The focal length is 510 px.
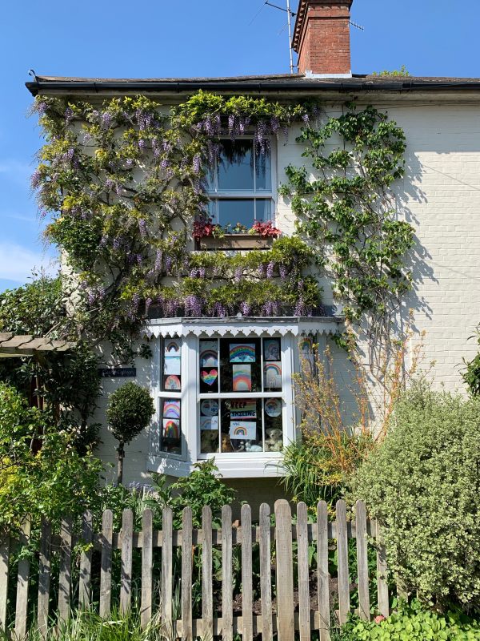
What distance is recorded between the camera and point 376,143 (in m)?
8.24

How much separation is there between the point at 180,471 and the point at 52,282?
3.44m

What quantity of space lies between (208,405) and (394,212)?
4.27m

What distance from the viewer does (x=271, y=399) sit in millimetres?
7180

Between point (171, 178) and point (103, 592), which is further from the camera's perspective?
point (171, 178)

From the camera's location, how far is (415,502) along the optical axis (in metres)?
4.07

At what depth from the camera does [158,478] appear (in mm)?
6996

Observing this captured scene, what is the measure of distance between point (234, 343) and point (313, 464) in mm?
1965

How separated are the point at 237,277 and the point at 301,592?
4.54 metres

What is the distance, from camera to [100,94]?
8.05 metres

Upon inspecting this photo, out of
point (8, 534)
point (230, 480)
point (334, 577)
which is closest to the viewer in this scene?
point (8, 534)

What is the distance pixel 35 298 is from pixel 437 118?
23.0ft

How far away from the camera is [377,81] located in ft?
27.6

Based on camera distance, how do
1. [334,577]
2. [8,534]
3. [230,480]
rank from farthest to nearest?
[230,480] > [334,577] > [8,534]

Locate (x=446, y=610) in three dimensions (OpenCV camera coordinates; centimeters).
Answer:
(168, 235, 414)

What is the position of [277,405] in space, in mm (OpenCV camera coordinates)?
(524, 1201, 7172)

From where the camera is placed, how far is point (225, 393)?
280 inches

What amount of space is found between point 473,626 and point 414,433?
1.52 meters

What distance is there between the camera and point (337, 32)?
920cm

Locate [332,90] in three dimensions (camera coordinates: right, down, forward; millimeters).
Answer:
(1477, -3664, 8133)

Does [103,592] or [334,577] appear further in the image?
[334,577]

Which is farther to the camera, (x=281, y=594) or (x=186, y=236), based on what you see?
(x=186, y=236)

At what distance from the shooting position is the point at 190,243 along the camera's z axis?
26.3ft
